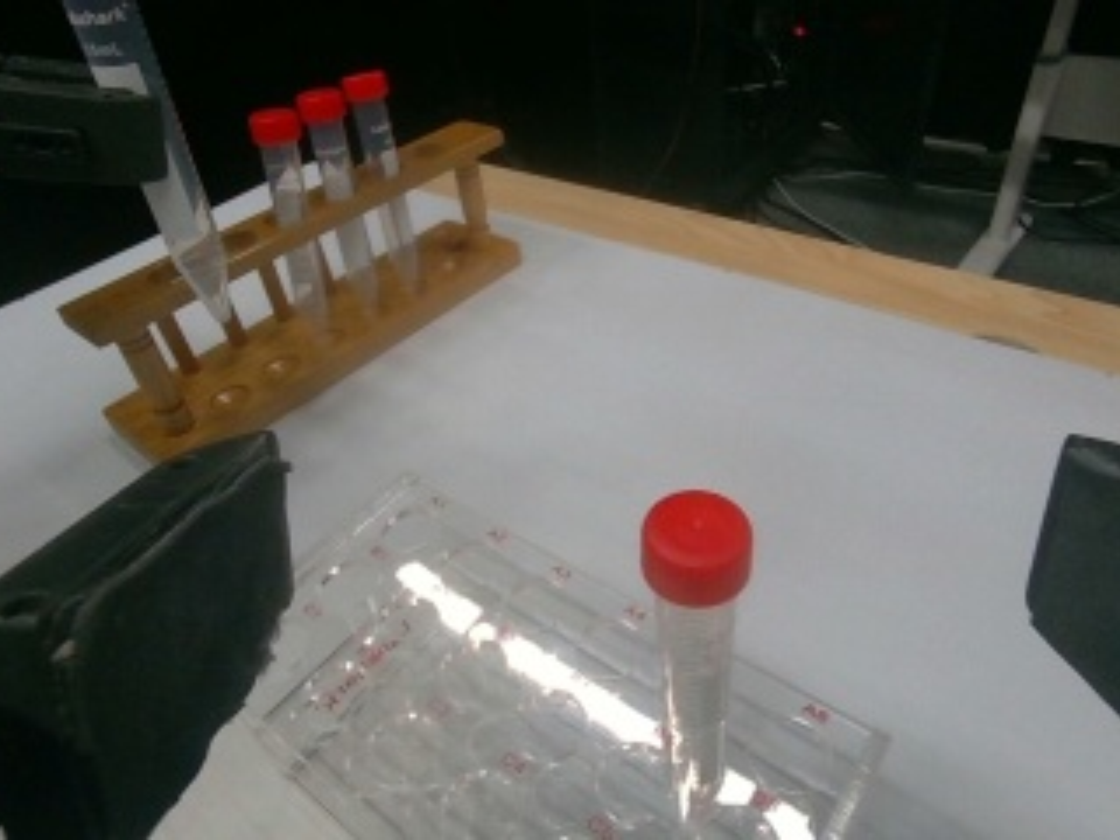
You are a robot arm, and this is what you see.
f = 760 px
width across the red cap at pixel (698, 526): 2.0 cm
